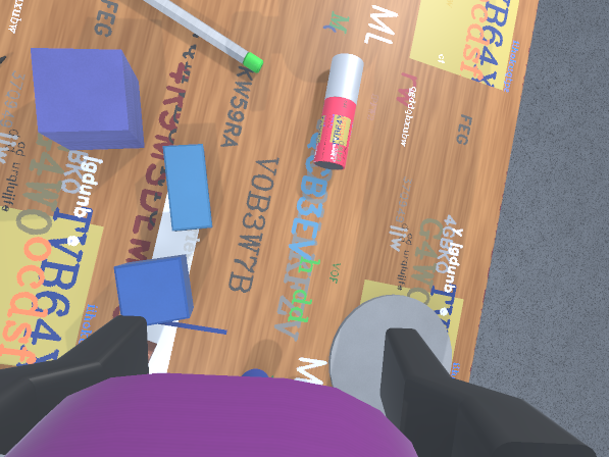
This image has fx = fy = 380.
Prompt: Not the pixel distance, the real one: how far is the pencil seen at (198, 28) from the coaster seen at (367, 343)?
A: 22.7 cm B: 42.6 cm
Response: A

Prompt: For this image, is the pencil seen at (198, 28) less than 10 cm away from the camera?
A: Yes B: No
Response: B

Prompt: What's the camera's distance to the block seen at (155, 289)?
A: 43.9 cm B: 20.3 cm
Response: B

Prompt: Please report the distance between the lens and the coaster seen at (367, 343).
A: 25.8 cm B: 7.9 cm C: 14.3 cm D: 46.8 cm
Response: A

